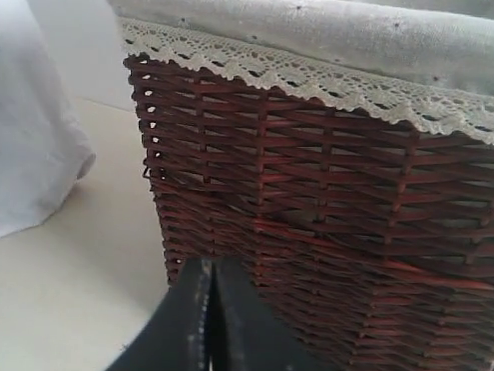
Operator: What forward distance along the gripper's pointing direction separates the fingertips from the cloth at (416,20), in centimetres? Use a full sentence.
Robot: To be level with the cloth at (416,20), the gripper must still advance 12.7 centimetres.
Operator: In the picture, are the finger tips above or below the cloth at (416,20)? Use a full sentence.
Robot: The finger tips appear below the cloth at (416,20) in the picture.
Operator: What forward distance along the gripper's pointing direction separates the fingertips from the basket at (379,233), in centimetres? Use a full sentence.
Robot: To be level with the basket at (379,233), the gripper must still advance 15.6 centimetres.
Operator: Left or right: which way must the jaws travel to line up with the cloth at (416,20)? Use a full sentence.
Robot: To line up with the cloth at (416,20), the gripper must shift right.
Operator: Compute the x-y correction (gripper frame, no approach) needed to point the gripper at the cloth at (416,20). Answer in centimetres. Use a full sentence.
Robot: In the gripper's own frame, pointing the fingers straight at the cloth at (416,20) calls for a shift of 9.4 centimetres right and 5.2 centimetres up.
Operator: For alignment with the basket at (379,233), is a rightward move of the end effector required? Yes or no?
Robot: Yes.
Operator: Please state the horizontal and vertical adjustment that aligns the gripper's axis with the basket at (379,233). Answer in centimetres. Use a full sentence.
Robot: Aligning the claw with the basket at (379,233) in the gripper's frame takes 10.2 centimetres right and 7.1 centimetres down.
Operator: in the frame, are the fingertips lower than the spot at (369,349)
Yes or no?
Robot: No.
